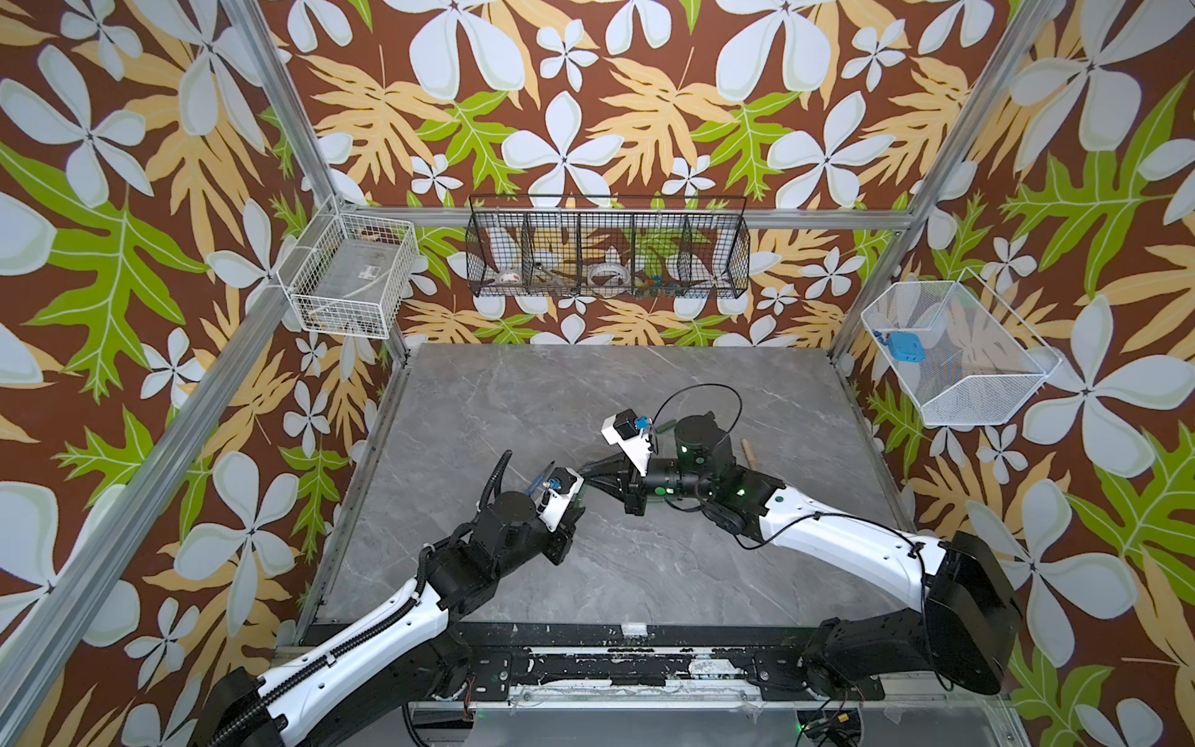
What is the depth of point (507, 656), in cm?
77.0
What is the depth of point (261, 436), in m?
0.746
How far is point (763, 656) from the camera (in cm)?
76.9
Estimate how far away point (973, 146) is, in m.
0.825
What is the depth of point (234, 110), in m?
0.692
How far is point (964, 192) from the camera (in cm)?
84.1
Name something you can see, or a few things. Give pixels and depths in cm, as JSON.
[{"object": "blue object in basket", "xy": [905, 346], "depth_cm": 87.4}, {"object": "black base rail", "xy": [584, 662], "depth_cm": 77.0}, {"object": "black wire basket", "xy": [548, 245], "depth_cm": 101.5}]
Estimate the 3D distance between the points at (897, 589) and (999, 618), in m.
0.092
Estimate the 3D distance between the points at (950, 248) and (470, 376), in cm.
107.9
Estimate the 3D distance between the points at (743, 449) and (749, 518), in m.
0.486
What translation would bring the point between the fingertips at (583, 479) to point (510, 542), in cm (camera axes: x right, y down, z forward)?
-9.2, 6.2, -11.9
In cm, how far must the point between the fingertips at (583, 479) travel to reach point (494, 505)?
16.9
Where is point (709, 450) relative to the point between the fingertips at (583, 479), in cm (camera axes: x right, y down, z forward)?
16.2, -6.1, -13.9
